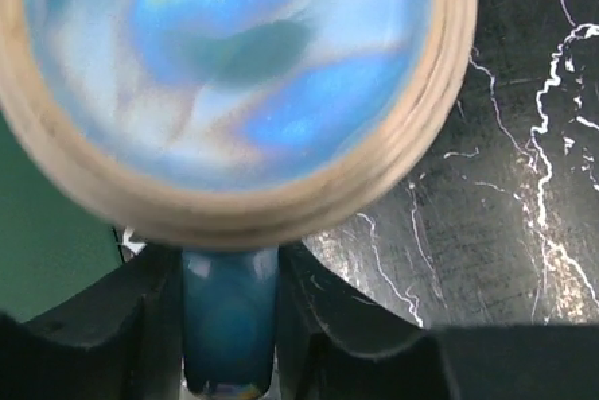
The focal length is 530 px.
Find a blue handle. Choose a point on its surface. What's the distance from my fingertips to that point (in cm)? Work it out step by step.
Where the fingertips would meet: pixel (232, 237), depth ≈ 14.9 cm
Blue handle: pixel (230, 313), depth ≈ 10.5 cm
Forward = object depth − fingertip depth = 10.5 − 14.9 = -4.4 cm
Right of the fingertips ≈ 0.0 cm
Down from the fingertips ≈ 0.9 cm
Straight-line distance = √(forward² + right² + down²) = √((-4.4)² + 0.0² + 0.9²) = 4.5 cm
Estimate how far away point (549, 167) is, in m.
0.195
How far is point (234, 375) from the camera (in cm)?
10.8
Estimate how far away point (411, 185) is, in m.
0.195
